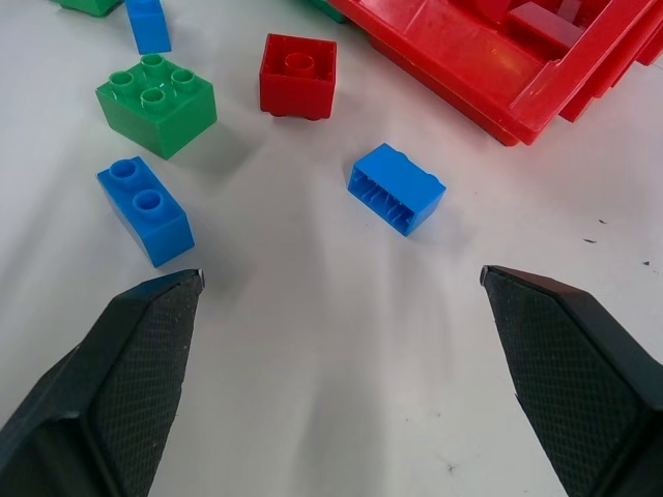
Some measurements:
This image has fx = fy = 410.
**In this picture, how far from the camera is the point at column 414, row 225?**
0.167 m

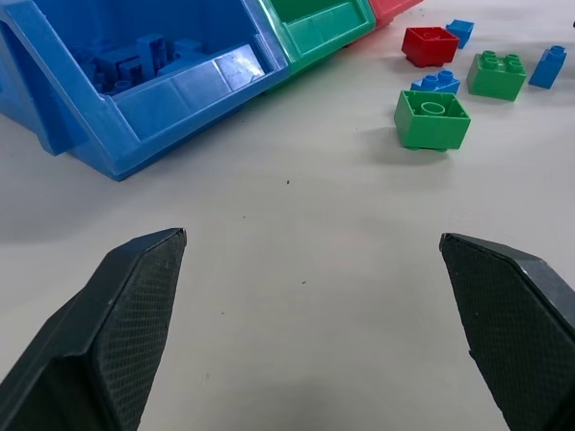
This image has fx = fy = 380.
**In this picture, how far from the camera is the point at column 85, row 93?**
0.157 m

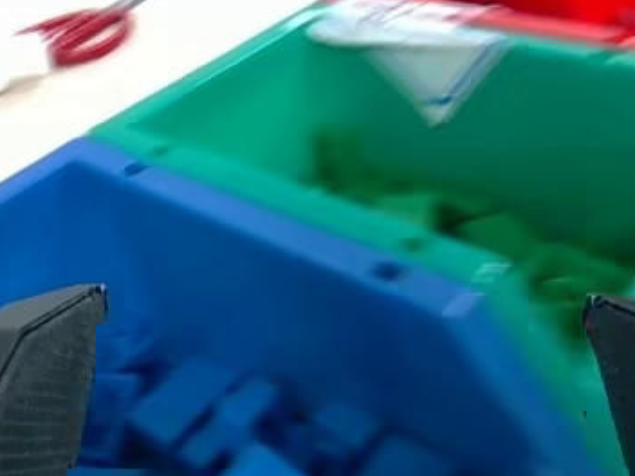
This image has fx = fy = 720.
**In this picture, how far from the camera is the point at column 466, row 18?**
0.256 m

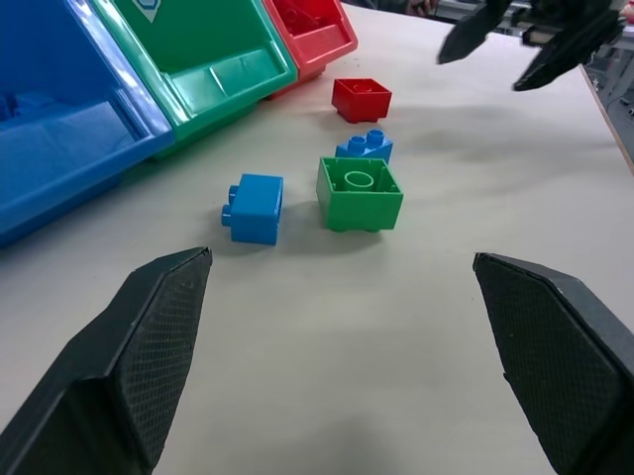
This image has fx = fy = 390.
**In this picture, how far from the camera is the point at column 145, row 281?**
0.074 m

